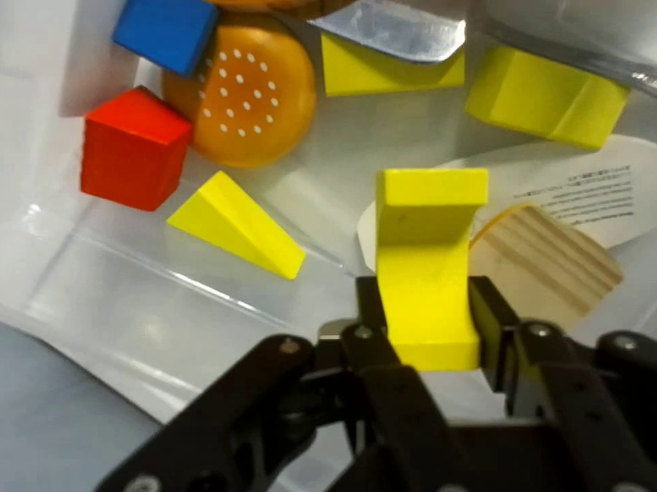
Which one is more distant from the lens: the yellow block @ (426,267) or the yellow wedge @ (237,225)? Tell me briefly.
The yellow wedge is the more distant one.
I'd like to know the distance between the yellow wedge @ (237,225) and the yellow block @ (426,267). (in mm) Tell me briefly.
roughly 104 mm
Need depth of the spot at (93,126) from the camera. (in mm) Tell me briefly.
Approximately 205 mm.
